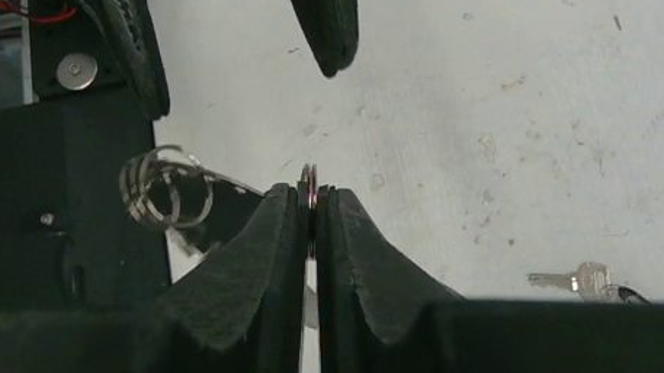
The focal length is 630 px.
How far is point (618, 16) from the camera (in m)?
0.464
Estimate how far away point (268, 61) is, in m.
0.461
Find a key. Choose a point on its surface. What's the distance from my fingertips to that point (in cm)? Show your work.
Where the fingertips would meet: at (311, 200), depth: about 14.9 cm
Key: at (587, 282), depth: about 40.3 cm
Forward = object depth - fingertip depth = 40.3 - 14.9 = 25.4 cm
Right of the fingertips: about 17.2 cm
Down from the fingertips: about 8.4 cm
Distance = sqrt(forward^2 + right^2 + down^2) = sqrt(25.4^2 + 17.2^2 + 8.4^2) = 31.8 cm
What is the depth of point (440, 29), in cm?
46.5
